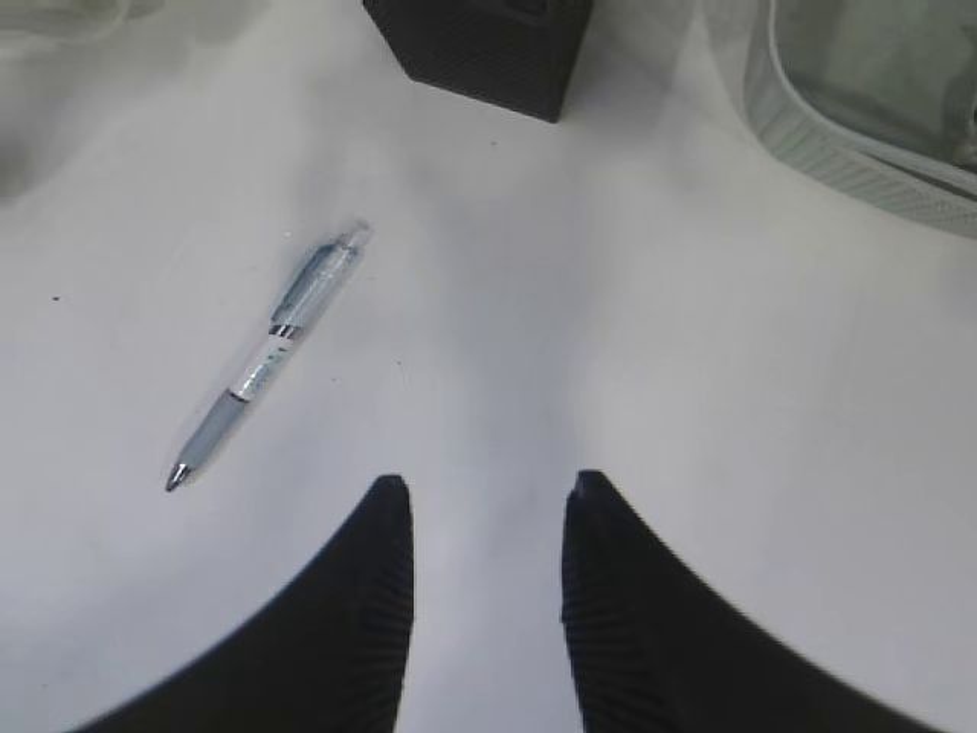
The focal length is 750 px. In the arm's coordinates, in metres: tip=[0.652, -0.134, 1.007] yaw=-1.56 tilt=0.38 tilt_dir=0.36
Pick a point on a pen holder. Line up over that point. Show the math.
Pen holder: at (496, 52)
Spot straight below the gripper: (539, 359)
Offset right in the image ~ -0.013 m
Offset up in the image ~ 0.117 m
Image right, in the arm's axes = (cos(yaw), sin(yaw)) = (cos(-1.56), sin(-1.56)) = (0.011, -1.000)
Image up, in the arm's axes = (-sin(yaw), cos(yaw)) = (1.000, 0.011)
Move = offset right * image right + offset up * image up = -0.013 * (0.011, -1.000) + 0.117 * (1.000, 0.011) = (0.117, 0.014) m
New position = tip + move = (0.652, -0.134) + (0.117, 0.014) = (0.769, -0.120) m
Length of the move = sqrt(0.117**2 + 0.014**2) = 0.118 m
Lined up before moving (within 0.02 m)? 0.118 >= 0.02, so no
